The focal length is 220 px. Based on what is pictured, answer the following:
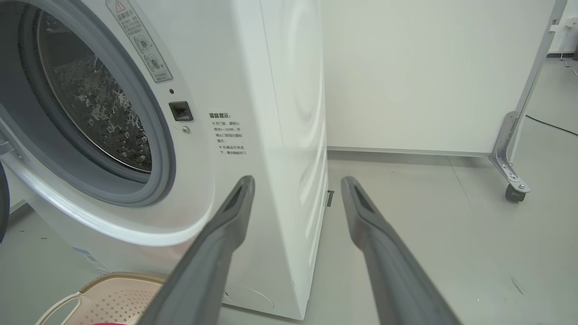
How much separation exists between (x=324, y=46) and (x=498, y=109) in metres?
0.61

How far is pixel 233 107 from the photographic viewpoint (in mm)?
211

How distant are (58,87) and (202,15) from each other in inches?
17.97

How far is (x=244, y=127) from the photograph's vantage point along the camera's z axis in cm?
22.0

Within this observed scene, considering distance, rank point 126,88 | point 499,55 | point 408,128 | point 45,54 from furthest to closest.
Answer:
1. point 408,128
2. point 499,55
3. point 45,54
4. point 126,88

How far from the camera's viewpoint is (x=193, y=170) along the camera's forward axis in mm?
302

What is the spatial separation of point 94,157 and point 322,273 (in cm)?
59.2

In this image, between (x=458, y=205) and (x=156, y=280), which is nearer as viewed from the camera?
(x=156, y=280)

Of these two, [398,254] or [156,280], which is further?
[156,280]

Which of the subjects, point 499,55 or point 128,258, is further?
point 499,55

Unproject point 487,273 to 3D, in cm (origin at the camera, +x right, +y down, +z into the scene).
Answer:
(50.4, 23.7, 52.3)

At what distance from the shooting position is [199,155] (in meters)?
0.28

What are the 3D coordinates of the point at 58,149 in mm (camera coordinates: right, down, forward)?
(-426, -55, 405)

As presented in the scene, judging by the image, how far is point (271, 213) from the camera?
28.6 centimetres

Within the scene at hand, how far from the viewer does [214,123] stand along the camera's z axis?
0.741ft

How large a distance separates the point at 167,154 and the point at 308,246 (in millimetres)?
342

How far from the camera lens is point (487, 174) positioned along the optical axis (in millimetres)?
803

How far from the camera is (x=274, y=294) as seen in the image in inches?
16.88

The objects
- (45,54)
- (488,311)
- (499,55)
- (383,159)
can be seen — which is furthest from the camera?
(383,159)

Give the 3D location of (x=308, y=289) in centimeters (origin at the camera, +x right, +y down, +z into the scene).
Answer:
(5.3, 25.7, 51.0)

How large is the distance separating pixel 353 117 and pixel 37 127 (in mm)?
861

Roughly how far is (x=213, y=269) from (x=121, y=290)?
0.61 meters

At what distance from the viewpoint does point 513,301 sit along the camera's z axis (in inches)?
18.27
